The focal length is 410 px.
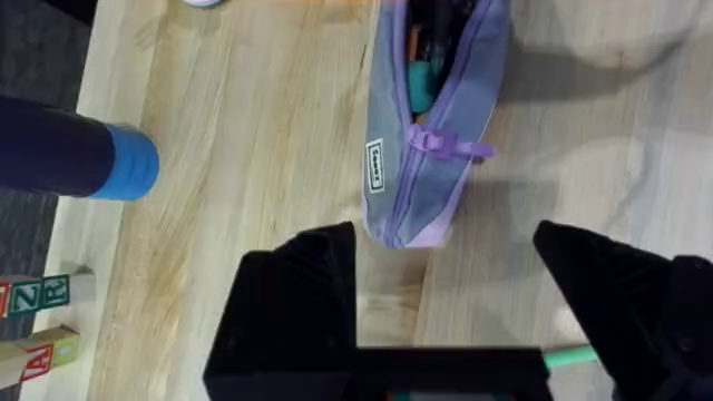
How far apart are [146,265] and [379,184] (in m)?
0.273

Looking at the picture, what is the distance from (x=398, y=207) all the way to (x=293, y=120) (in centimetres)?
16.1

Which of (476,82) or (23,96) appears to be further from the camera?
(23,96)

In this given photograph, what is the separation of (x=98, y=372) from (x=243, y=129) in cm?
29.5

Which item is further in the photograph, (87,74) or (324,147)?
(87,74)

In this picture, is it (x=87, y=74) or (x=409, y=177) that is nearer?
(x=409, y=177)

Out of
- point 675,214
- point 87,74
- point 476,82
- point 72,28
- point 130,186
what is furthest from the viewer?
point 72,28

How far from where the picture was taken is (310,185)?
0.380 m

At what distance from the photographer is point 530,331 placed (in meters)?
0.328

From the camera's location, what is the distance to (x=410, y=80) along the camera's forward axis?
0.279m

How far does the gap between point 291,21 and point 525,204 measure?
0.904ft

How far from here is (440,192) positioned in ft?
0.957

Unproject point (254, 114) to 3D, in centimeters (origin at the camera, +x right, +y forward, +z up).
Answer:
(-9.7, 39.8, 8.9)

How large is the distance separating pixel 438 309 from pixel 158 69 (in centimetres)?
37.0

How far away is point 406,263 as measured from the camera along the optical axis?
35.4cm

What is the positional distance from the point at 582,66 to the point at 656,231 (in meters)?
0.142

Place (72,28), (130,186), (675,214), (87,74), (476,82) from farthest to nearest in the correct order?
(72,28), (87,74), (130,186), (675,214), (476,82)

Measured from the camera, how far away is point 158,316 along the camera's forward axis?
16.13 inches

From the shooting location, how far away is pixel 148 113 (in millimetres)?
427

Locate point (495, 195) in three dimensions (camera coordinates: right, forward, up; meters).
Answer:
(0.119, 0.340, 0.008)

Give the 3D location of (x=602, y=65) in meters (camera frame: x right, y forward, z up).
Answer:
(0.201, 0.327, 0.112)

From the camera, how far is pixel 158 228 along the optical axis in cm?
41.6

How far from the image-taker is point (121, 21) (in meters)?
0.443
